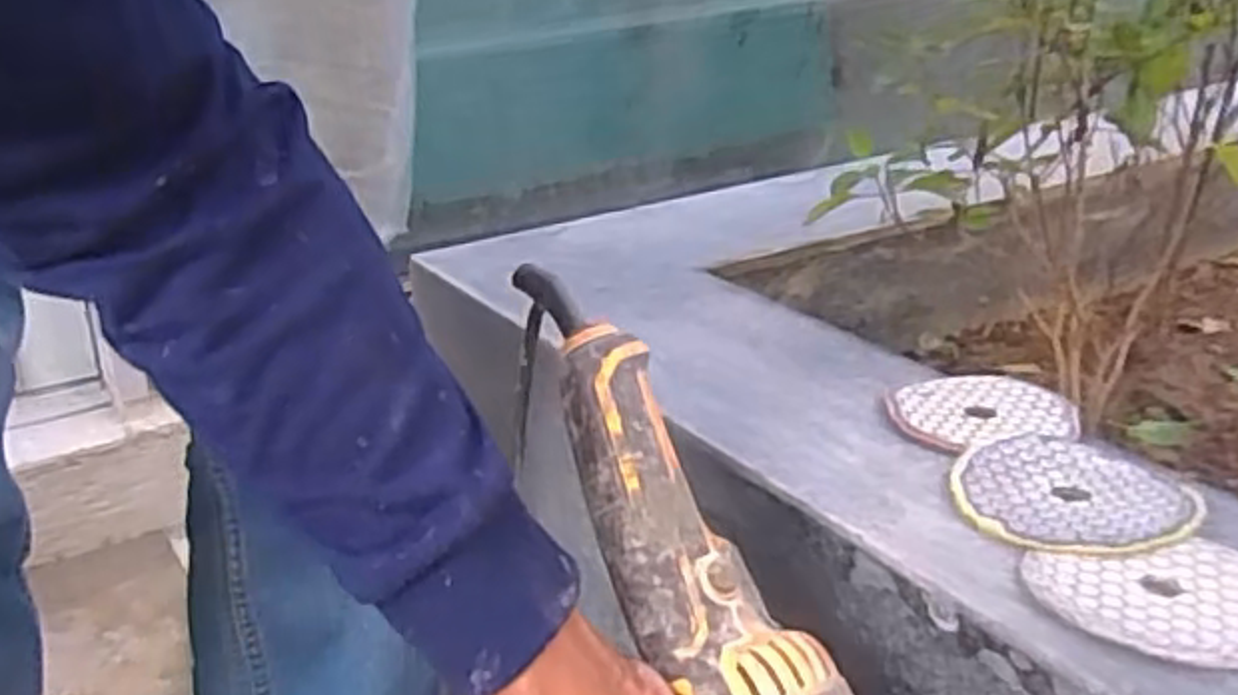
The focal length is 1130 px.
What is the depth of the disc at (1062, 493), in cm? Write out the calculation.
Opposite edges: (948, 483), (1206, 509)
True size ≈ 10.7 cm
Size in the image = sqrt((1206 - 948)^2 + (509 - 483)^2) = 259 px
Depth = focal length * true size / size in the image = 1130 * 10.7 / 259 = 46.7 cm
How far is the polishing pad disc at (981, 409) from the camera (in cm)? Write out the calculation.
Opposite edges: (892, 423), (1064, 398)
True size ≈ 8.4 cm
Size in the image = sqrt((1064 - 892)^2 + (423 - 398)^2) = 174 px
Depth = focal length * true size / size in the image = 1130 * 8.4 / 174 = 54.6 cm
